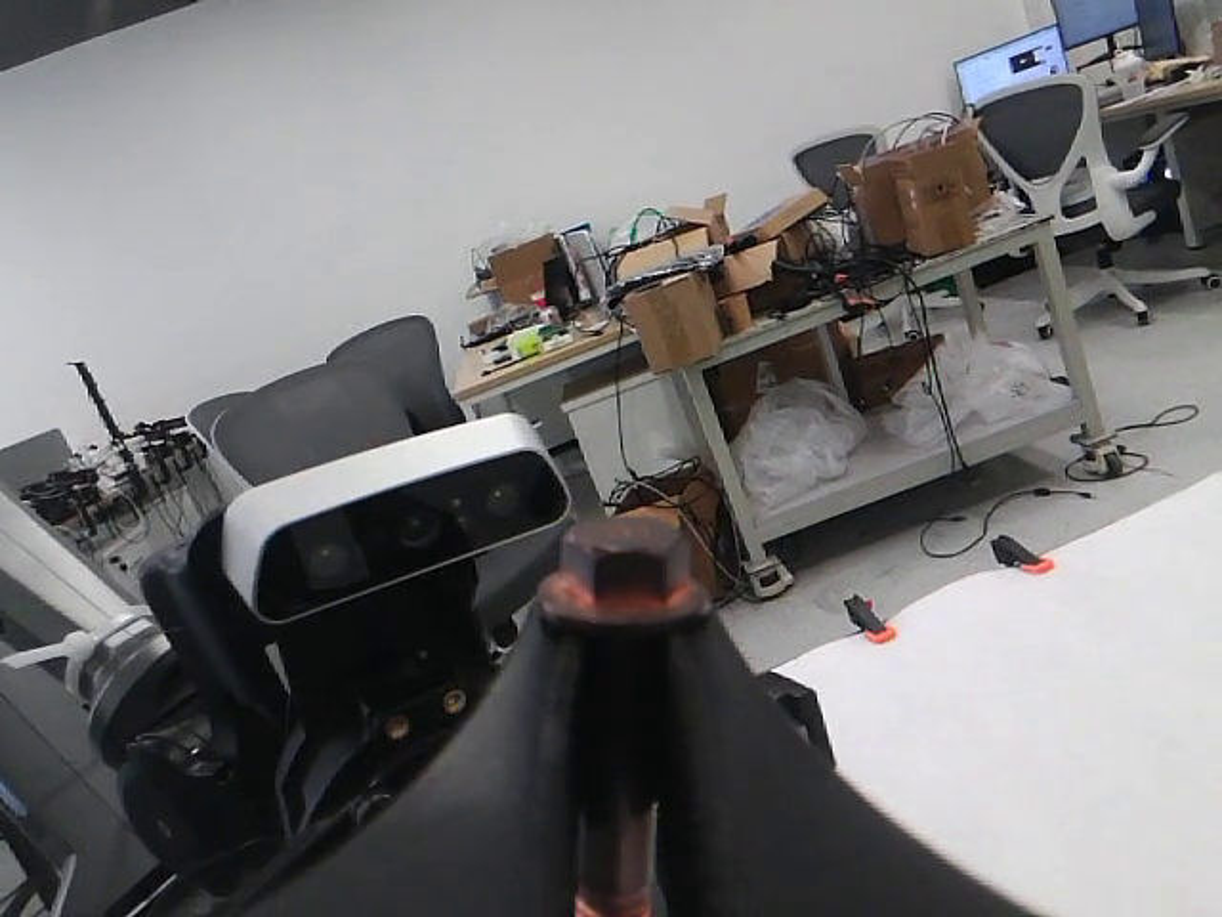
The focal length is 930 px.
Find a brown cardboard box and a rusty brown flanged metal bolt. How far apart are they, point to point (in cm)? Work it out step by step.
Brown cardboard box: pixel (516, 266), depth ≈ 354.1 cm
Rusty brown flanged metal bolt: pixel (625, 568), depth ≈ 10.2 cm
Difference across the image ≈ 71.3 cm
Depth difference = 354.1 - 10.2 = 343.9 cm
Straight-line distance = sqrt(difference across the image^2 + depth difference^2) = sqrt(71.3^2 + 343.9^2) = 351.2 cm
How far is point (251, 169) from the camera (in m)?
3.48
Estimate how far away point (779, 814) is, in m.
0.07
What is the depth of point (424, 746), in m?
0.21
